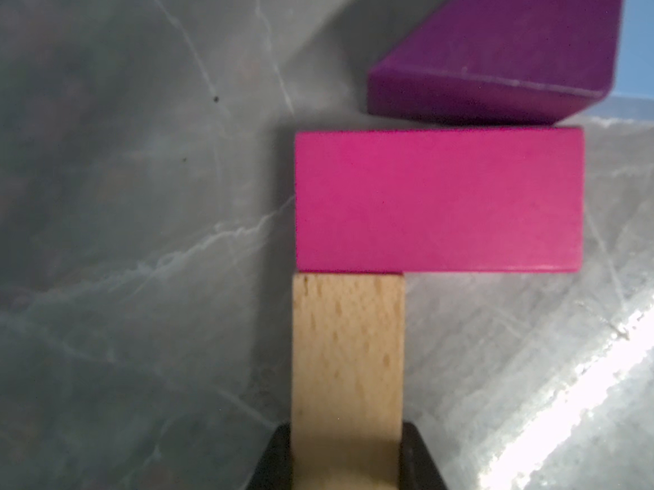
For the spot at [185, 65] versus the wedge at pixel [525, 24], closer to the camera is the wedge at pixel [525, 24].
The camera sees the spot at [191, 14] at a depth of nine centimetres.
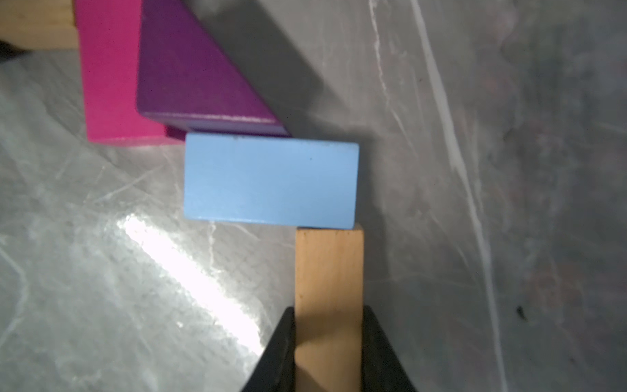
For the blue brick at pixel [270, 179] versus the spot at [250, 344], closer to the camera is the blue brick at pixel [270, 179].
The camera sees the spot at [288, 101] at a depth of nine centimetres.
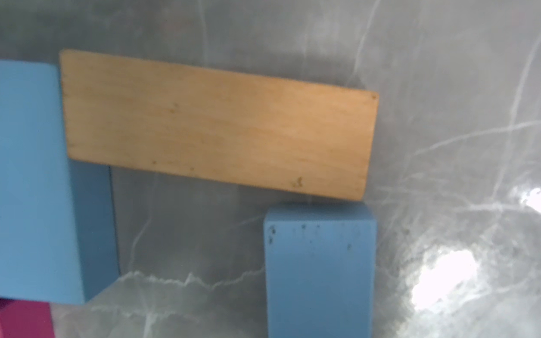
The camera sees the blue block at pixel [318, 273] at a depth of seven centimetres.
